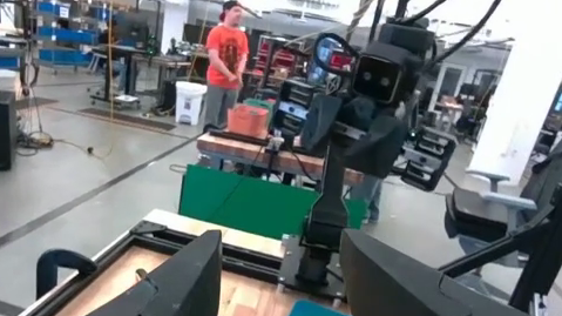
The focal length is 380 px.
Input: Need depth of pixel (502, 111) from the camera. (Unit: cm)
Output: approximately 382.8 cm
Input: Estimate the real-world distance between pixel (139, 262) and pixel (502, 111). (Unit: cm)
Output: approximately 399.0 cm
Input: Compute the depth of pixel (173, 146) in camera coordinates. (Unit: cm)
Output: approximately 452.1 cm
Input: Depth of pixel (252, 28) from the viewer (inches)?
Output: approximately 200.7 in
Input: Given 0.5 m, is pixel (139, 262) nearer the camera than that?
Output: no
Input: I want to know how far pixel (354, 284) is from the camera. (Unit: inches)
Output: approximately 3.7 in
